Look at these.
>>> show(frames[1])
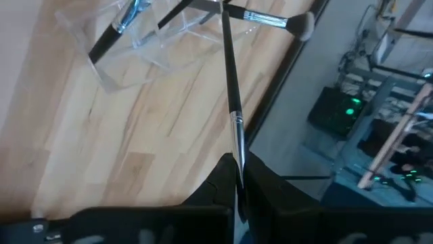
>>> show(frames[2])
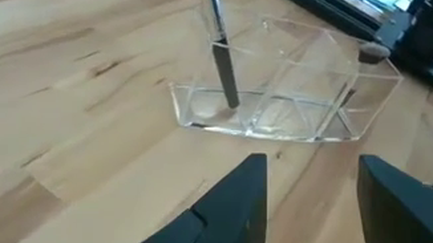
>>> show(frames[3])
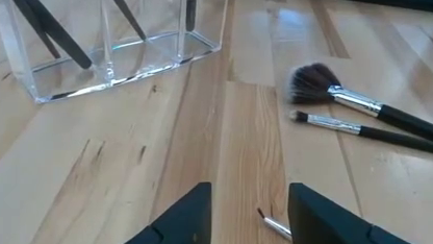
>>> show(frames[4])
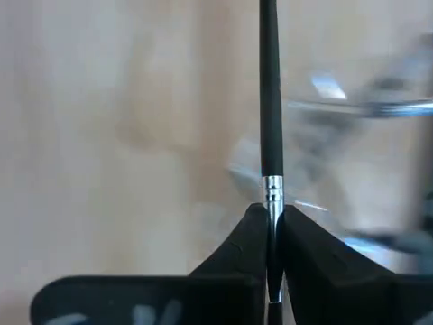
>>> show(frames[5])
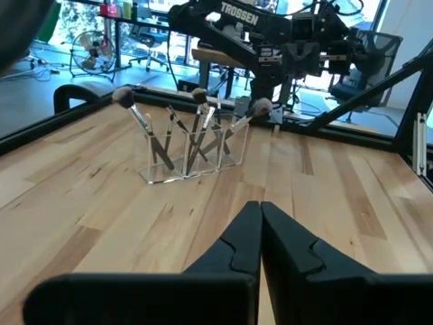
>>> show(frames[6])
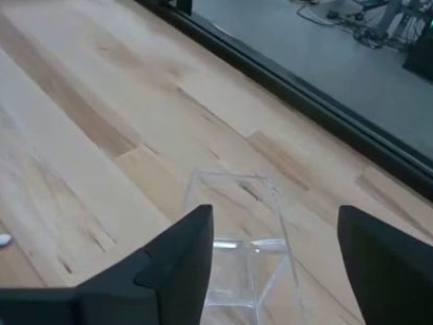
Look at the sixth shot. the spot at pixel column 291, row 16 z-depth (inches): 107.6
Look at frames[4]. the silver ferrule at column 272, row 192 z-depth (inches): 3.8
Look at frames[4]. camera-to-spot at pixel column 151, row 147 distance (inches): 7.6
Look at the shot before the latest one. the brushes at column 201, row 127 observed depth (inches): 19.7
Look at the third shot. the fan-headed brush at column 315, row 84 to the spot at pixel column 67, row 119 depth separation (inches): 2.1
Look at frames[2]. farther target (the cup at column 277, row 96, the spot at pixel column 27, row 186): cup at column 277, row 96
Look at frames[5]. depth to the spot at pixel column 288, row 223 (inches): 3.3
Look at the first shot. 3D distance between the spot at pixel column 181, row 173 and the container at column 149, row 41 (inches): 9.1
